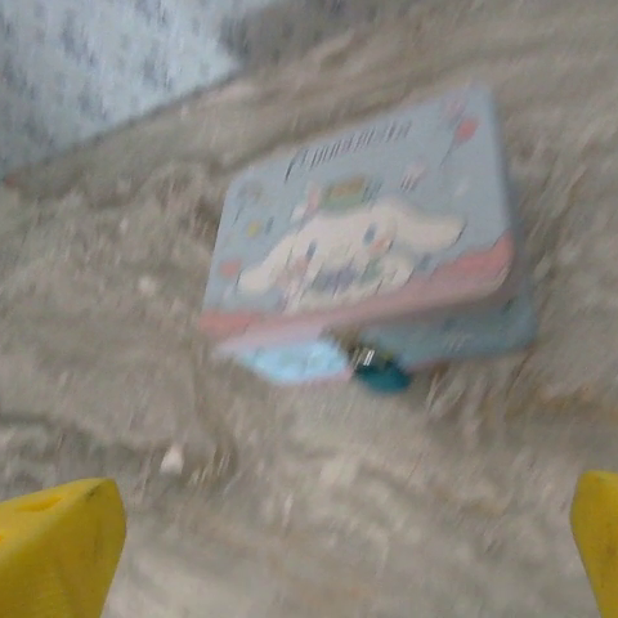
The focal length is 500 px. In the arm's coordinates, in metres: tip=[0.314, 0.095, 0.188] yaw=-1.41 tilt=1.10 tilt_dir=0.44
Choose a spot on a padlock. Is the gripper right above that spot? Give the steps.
Padlock: at (380, 374)
Where the gripper would land: (531, 577)
Error right in the picture ≈ -0.055 m
Error up in the picture ≈ 0.100 m
Picture right, in the arm's axes = (cos(yaw), sin(yaw)) = (cos(-1.41), sin(-1.41)) = (0.160, -0.987)
Picture up, in the arm's axes = (-sin(yaw), cos(yaw)) = (0.987, 0.160)
Move = error right × picture right + error up × picture up = -0.055 × (0.160, -0.987) + 0.100 × (0.987, 0.160) = (0.090, 0.070) m
Goal = tip + move = (0.314, 0.095) + (0.090, 0.070) = (0.404, 0.165) m
Distance to move = √(0.090² + 0.070²) = 0.114 m
Lined up (within 0.02 m)? 0.114 ≥ 0.02, so no
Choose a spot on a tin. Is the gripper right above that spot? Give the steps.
Tin: at (367, 246)
Where the gripper would land: (531, 577)
Error right in the picture ≈ -0.034 m
Error up in the picture ≈ 0.143 m
Picture right, in the arm's axes = (cos(yaw), sin(yaw)) = (cos(-1.41), sin(-1.41)) = (0.160, -0.987)
Picture up, in the arm's axes = (-sin(yaw), cos(yaw)) = (0.987, 0.160)
Move = error right × picture right + error up × picture up = -0.034 × (0.160, -0.987) + 0.143 × (0.987, 0.160) = (0.136, 0.056) m
Goal = tip + move = (0.314, 0.095) + (0.136, 0.056) = (0.450, 0.151) m
Distance to move = √(0.136² + 0.056²) = 0.147 m
Lined up (within 0.02 m)? 0.147 ≥ 0.02, so no
